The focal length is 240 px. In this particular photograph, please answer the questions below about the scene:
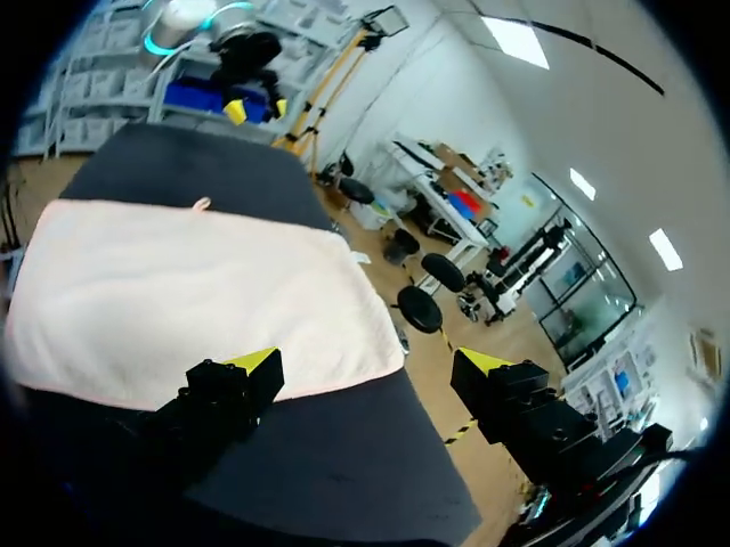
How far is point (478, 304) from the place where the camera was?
2434 millimetres

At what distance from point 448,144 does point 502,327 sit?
2.512 m

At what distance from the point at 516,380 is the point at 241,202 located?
530mm

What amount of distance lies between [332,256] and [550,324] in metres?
4.813

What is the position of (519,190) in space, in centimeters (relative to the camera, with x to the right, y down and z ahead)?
(315.2, -170.1, 418.7)

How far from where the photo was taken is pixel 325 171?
2410 mm

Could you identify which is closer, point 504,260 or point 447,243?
point 447,243

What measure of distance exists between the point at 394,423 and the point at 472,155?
12.464 feet

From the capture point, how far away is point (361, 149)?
7.994ft

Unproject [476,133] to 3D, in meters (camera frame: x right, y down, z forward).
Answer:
(1.525, -1.987, 2.827)

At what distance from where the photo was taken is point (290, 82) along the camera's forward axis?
4.600 feet

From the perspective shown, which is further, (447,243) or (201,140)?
(447,243)

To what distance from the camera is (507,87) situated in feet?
7.121

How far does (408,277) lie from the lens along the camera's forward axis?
208.6cm

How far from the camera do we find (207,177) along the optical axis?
1.395 feet

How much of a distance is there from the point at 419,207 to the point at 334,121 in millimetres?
1580

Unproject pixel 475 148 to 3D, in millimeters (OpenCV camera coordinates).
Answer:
(1579, -1855, 3058)

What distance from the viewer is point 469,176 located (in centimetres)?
294.0

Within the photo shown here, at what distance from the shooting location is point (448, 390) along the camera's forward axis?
4.702 ft

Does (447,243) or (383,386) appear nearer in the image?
(383,386)

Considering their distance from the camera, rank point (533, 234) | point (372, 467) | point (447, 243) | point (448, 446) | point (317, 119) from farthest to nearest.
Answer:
point (533, 234), point (447, 243), point (317, 119), point (448, 446), point (372, 467)

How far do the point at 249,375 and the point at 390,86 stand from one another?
2.701 meters

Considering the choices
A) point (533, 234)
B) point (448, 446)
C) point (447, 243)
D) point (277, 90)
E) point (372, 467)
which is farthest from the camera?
point (533, 234)
